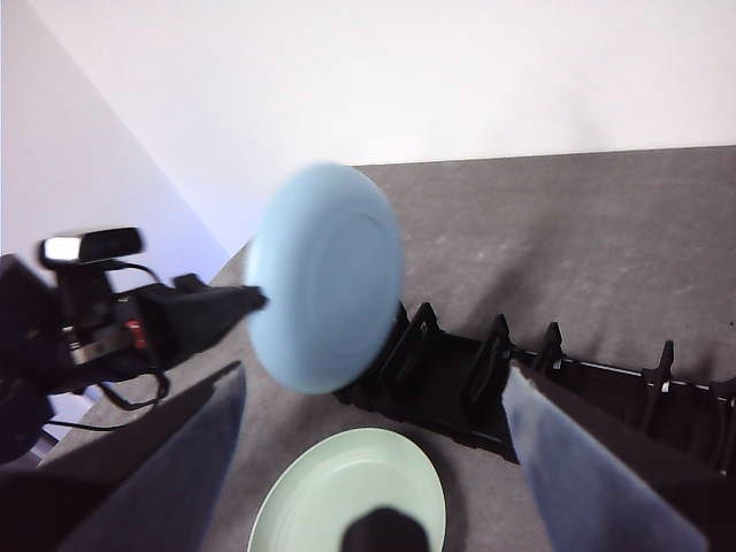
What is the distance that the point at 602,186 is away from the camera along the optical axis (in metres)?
0.705

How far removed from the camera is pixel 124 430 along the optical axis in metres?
0.091

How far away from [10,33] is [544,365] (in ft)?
4.476

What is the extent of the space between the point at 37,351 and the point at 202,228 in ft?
4.265

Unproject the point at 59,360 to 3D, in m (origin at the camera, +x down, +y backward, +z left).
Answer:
(0.059, -0.355, 0.216)

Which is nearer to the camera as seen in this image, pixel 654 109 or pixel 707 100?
pixel 707 100

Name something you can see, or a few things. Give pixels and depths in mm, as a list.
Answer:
- green plate (345, 495): 526 mm
- rack (460, 391): 496 mm
- blue plate (328, 277): 407 mm

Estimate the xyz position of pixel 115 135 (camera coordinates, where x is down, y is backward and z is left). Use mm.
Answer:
(-367, -1373, 689)

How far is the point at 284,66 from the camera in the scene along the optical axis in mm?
968

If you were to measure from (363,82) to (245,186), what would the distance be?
0.550 metres

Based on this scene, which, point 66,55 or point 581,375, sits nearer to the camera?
point 581,375

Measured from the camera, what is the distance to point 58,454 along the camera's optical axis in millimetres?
769

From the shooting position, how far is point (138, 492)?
81 mm

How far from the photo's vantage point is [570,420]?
0.098 meters

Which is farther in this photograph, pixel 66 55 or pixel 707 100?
pixel 66 55

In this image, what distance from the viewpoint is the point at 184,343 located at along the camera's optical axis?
0.358 m

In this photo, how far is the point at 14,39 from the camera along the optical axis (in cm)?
118.1

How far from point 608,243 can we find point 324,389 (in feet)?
1.290
